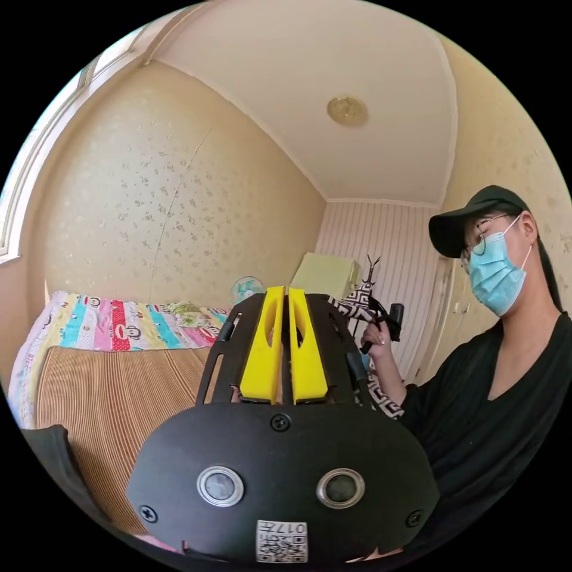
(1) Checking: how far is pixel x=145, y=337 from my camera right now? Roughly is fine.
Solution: approximately 82cm
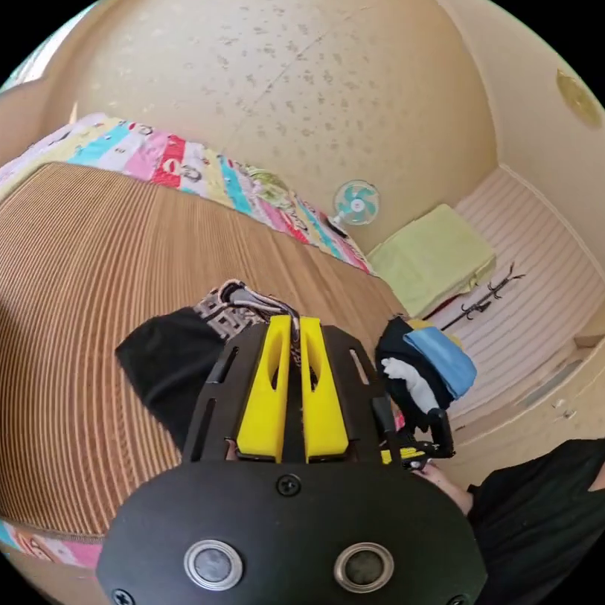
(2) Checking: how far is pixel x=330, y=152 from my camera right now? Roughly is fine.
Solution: approximately 137cm
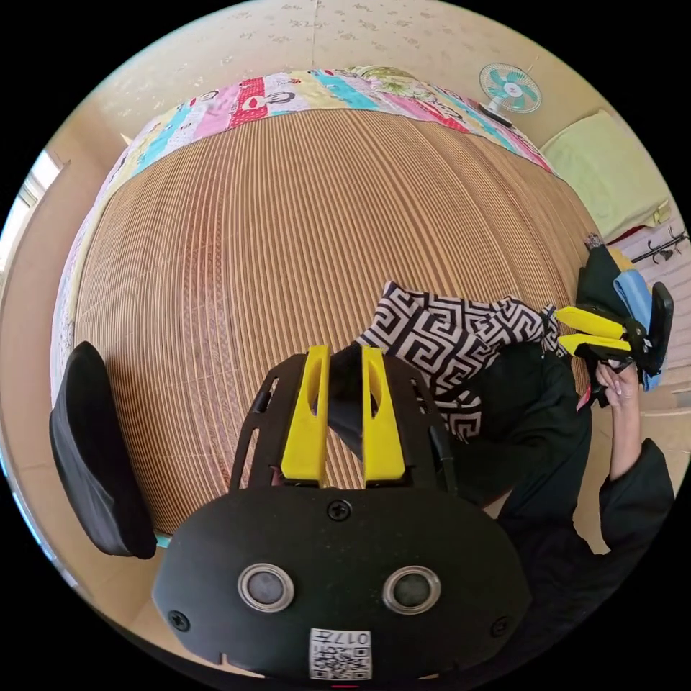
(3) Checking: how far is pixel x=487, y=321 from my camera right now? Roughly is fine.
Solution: approximately 22cm
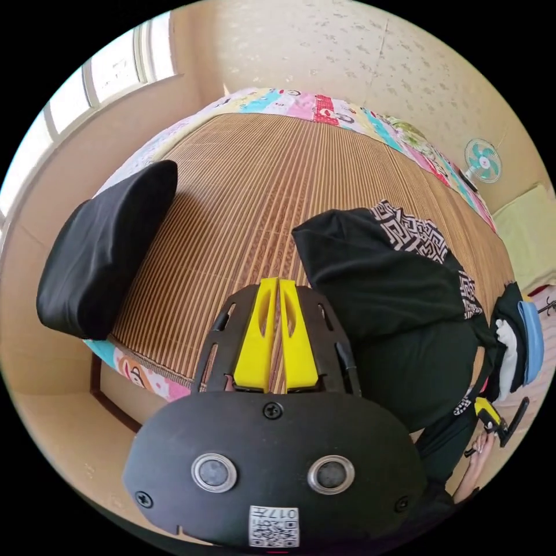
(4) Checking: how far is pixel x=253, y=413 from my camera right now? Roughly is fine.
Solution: approximately 4cm
